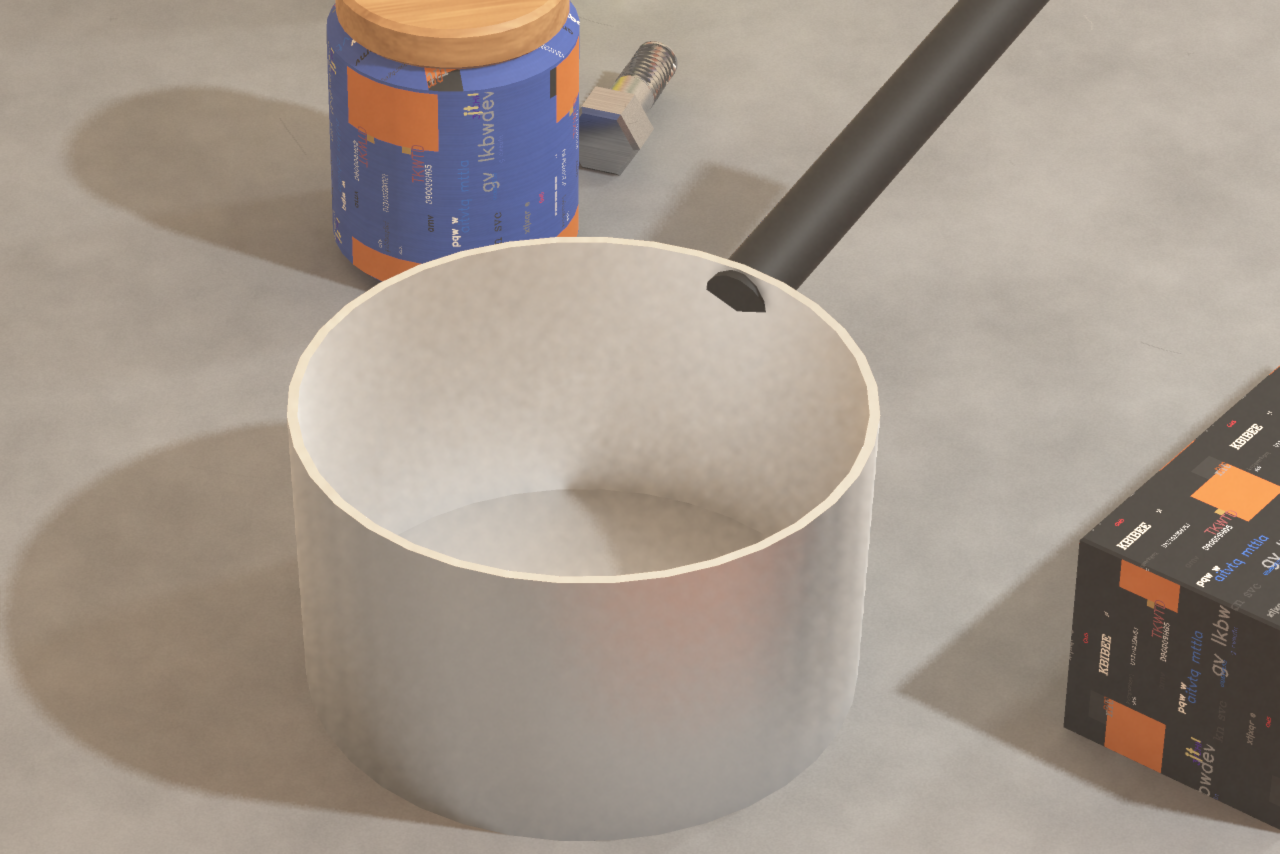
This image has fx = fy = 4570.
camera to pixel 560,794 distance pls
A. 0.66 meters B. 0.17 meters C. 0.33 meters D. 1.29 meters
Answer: D.
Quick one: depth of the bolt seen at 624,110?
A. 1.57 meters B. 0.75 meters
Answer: A.
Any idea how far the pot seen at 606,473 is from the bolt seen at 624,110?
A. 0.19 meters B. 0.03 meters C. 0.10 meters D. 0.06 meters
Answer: A.
